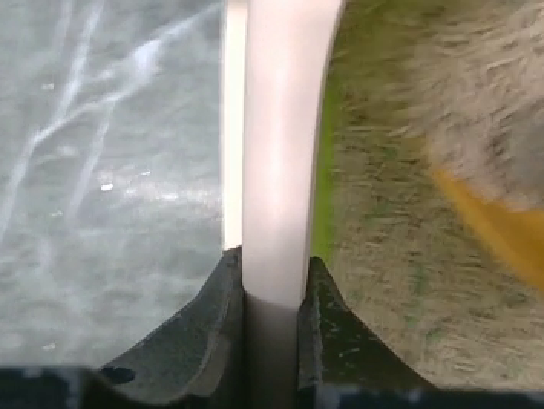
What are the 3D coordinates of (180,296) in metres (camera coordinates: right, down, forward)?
(-0.042, 0.042, 0.279)

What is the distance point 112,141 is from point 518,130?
0.17 meters

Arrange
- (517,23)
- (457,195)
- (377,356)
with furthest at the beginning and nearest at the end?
1. (457,195)
2. (517,23)
3. (377,356)

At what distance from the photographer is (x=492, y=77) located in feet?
0.64

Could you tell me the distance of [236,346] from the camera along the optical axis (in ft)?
0.29

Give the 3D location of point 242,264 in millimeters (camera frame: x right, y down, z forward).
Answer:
(-5, 11, 116)

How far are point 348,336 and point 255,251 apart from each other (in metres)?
0.03

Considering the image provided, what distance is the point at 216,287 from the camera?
0.12m

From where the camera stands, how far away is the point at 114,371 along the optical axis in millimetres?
79

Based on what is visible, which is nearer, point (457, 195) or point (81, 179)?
point (457, 195)

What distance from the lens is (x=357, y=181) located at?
22.3 centimetres

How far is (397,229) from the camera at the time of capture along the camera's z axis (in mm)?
228

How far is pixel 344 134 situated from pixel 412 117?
2.5 cm

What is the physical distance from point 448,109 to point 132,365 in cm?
15.6

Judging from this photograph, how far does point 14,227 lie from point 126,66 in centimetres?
9.6

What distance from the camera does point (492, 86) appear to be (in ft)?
0.65

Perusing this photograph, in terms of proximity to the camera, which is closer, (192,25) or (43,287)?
(192,25)

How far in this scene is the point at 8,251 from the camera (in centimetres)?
29.3

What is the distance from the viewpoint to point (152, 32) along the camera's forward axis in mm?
252

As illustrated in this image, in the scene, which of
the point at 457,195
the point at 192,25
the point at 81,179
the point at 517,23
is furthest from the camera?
the point at 81,179

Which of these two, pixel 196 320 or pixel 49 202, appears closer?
pixel 196 320

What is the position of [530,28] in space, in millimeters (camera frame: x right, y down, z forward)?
(84, -57, 189)

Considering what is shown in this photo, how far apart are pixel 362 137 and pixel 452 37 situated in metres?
0.05
